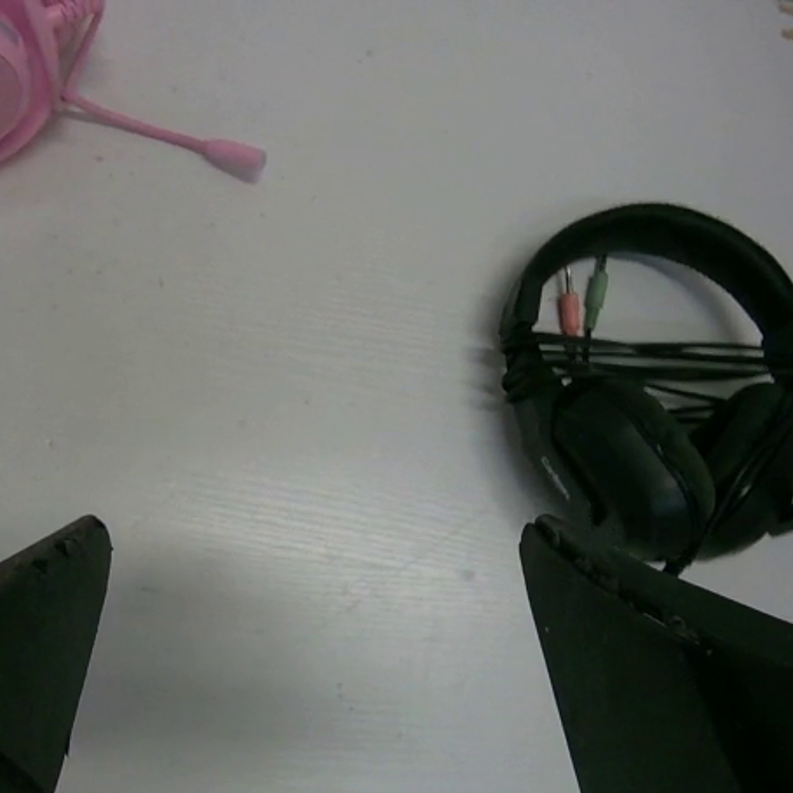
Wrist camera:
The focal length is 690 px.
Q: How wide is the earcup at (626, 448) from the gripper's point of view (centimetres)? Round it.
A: about 5 cm
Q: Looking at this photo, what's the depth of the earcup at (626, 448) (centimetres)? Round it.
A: about 29 cm
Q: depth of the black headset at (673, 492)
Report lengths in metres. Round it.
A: about 0.29 m
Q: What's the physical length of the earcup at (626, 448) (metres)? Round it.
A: about 0.08 m
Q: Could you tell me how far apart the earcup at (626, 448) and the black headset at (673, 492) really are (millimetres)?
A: about 26 mm
